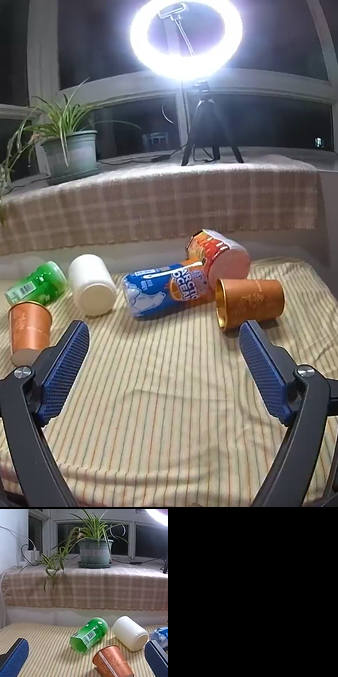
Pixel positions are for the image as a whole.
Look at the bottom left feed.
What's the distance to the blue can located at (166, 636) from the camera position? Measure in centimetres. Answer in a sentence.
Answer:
The distance from the camera to the blue can located at (166, 636) is 34.1 cm.
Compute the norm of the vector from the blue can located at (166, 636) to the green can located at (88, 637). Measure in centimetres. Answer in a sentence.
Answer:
The distance from the blue can located at (166, 636) to the green can located at (88, 637) is 22.4 cm.
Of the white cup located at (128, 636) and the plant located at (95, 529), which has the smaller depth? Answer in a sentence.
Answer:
Of the white cup located at (128, 636) and the plant located at (95, 529), the lower depth value goes to the white cup.
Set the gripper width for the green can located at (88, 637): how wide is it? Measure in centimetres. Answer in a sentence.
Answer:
The span of the green can located at (88, 637) from edge to edge is 5.8 cm.
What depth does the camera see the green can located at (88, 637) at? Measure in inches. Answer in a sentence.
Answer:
The green can located at (88, 637) is at a depth of 14.3 in.
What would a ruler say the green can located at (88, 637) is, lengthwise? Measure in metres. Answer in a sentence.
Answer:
At its longest, the green can located at (88, 637) measures roughly 0.126 m.
